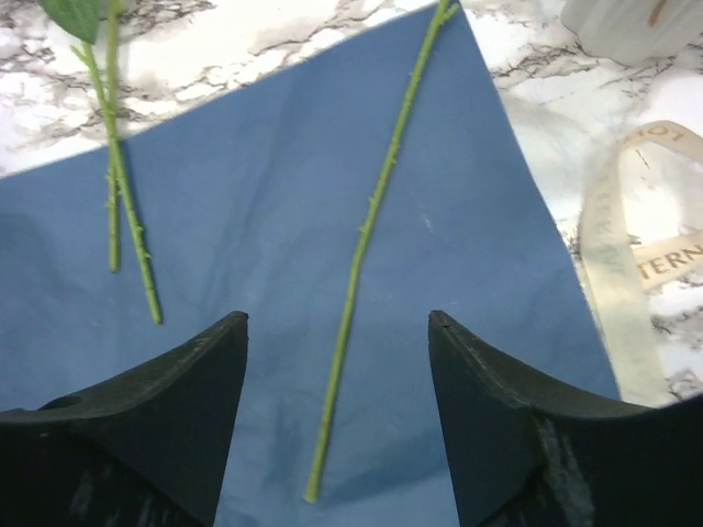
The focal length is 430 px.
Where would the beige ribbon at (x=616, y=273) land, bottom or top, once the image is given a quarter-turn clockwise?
Bottom
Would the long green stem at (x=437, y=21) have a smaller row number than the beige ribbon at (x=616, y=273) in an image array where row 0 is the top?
Yes
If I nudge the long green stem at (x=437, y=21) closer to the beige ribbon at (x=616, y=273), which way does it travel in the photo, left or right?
Right
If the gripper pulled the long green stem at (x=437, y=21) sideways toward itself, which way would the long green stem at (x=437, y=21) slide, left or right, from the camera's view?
Left
